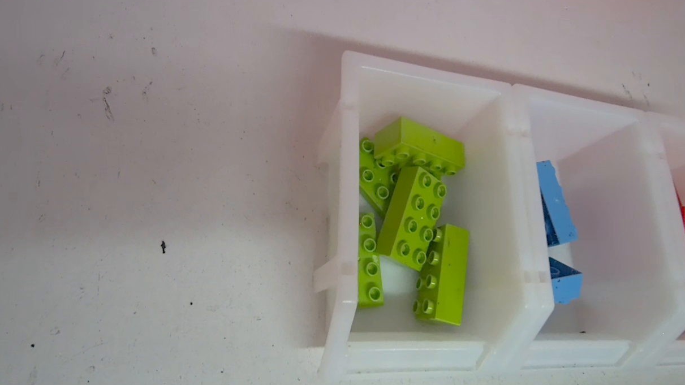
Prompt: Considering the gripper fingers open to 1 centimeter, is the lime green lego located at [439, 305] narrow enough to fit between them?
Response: No

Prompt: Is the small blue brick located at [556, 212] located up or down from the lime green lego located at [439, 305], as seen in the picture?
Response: Up

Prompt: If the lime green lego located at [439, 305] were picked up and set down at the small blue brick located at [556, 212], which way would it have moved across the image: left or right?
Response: Right

